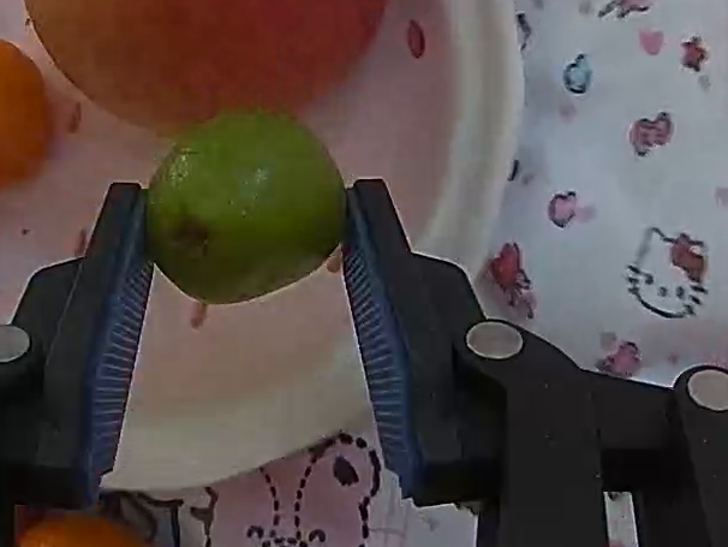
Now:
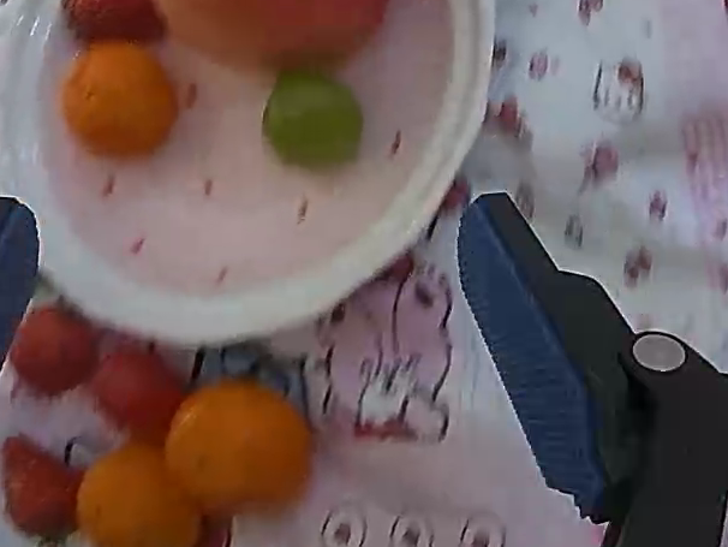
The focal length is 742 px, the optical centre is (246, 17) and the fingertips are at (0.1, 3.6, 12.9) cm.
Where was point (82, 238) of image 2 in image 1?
out of view
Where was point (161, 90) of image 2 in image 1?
[33, 103]
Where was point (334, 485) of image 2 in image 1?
out of view
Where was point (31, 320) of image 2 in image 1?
out of view
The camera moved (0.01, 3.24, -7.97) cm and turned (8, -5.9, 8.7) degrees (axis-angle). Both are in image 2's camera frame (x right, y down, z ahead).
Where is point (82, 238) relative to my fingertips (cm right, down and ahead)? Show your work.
In image 1: out of view, so can't triangulate
Depth by eye ≈ 26.1 cm
Right of the camera ≈ -6.1 cm
Down from the camera ≈ 8.2 cm
Offset = (right, down, depth) - fingertips = (-6.1, 8.2, 26.1) - (0.1, 3.6, 12.9) = (-6.2, 4.6, 13.2) cm
Between the fingers? no
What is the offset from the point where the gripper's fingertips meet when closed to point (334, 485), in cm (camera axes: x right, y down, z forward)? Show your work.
In image 1: out of view, so can't triangulate
Depth by eye ≈ 19.2 cm
Right of the camera ≈ 2.7 cm
Down from the camera ≈ 14.2 cm
Offset = (right, down, depth) - fingertips = (2.7, 14.2, 19.2) - (0.1, 3.6, 12.9) = (2.6, 10.6, 6.3) cm
Between the fingers? no
